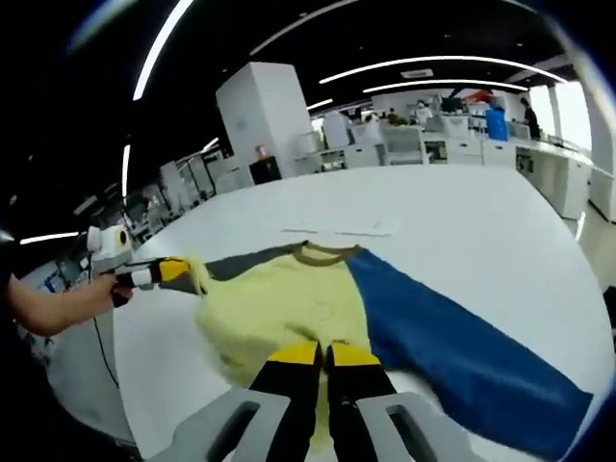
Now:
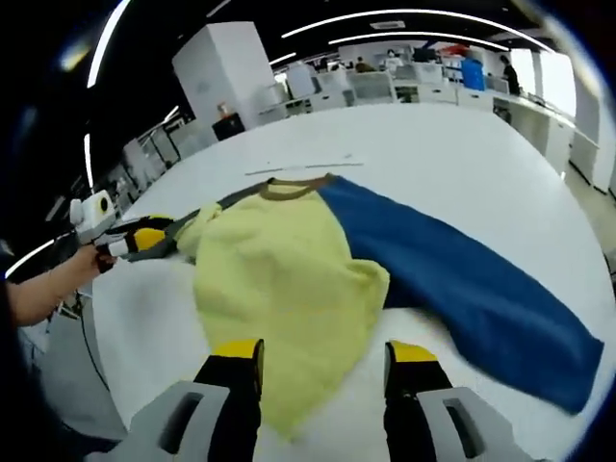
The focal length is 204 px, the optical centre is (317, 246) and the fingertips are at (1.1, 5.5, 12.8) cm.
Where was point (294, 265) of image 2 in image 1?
[316, 332]
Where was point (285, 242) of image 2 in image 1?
[311, 306]
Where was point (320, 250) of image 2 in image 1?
[341, 320]
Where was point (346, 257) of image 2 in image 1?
[364, 330]
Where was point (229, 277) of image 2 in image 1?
[255, 334]
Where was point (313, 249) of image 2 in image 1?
[335, 318]
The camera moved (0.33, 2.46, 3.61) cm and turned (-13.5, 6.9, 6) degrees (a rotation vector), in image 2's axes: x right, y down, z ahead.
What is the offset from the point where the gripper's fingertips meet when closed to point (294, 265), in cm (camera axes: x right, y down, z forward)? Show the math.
Match in image 1: (316, 332)
Lens distortion: too large to triangulate
Depth ≈ 18.1 cm
Right of the camera = (x - centre x) * depth / focal length = (294 - 317) * 18.1 / 204 = -2.0 cm
Down from the camera = (y - centre y) * depth / focal length = (265 - 246) * 18.1 / 204 = 1.7 cm
Offset = (right, down, depth) - fingertips = (-2.0, 1.7, 18.1) - (1.1, 5.5, 12.8) = (-3.1, -3.8, 5.3) cm
Between the fingers? no
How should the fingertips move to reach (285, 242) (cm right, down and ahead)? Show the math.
Match in image 1: (311, 306)
Lens distortion: too large to triangulate
Depth ≈ 19.8 cm
Right of the camera = (x - centre x) * depth / focal length = (285 - 317) * 19.8 / 204 = -3.1 cm
Down from the camera = (y - centre y) * depth / focal length = (242 - 246) * 19.8 / 204 = -0.4 cm
Offset = (right, down, depth) - fingertips = (-3.1, -0.4, 19.8) - (1.1, 5.5, 12.8) = (-4.2, -5.9, 7.0) cm
Between the fingers? no
